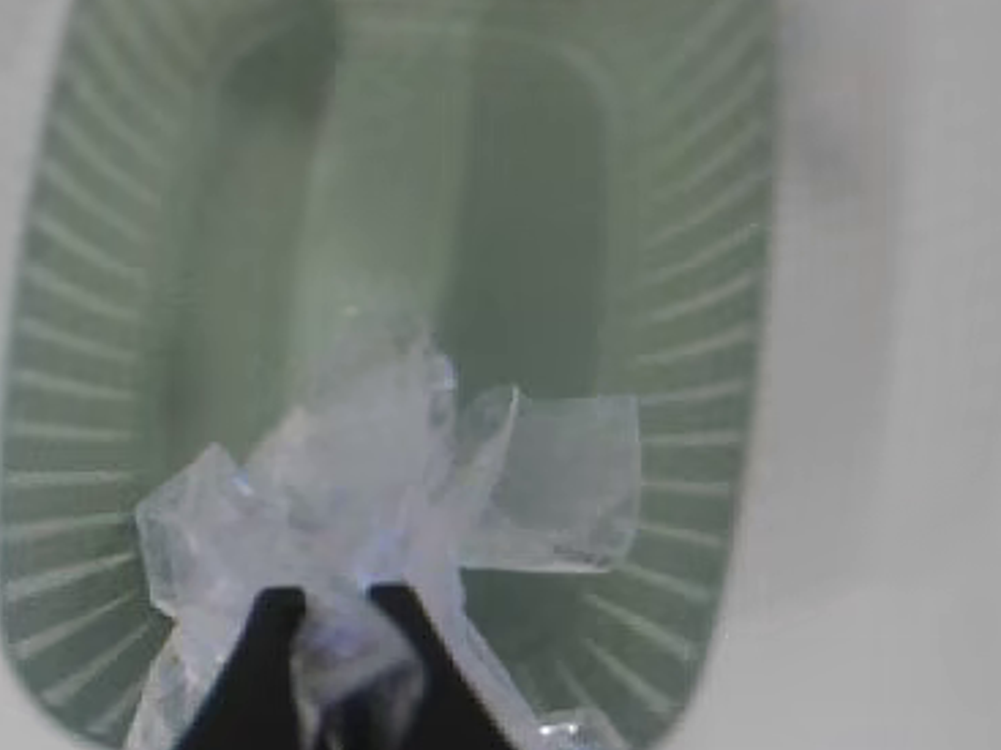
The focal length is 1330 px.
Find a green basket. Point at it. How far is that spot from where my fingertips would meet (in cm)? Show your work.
Where the fingertips would meet: pixel (327, 627), depth ≈ 12.1 cm
Green basket: pixel (418, 50), depth ≈ 37.3 cm
Forward = object depth - fingertip depth = 37.3 - 12.1 = 25.2 cm
Right of the fingertips ≈ 2.3 cm
Down from the fingertips ≈ -10.8 cm
Total distance = sqrt(forward^2 + right^2 + down^2) = sqrt(25.2^2 + 2.3^2 + (-10.8)^2) = 27.5 cm
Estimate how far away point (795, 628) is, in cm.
35.4
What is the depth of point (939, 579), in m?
0.35
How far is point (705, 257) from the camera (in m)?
0.35
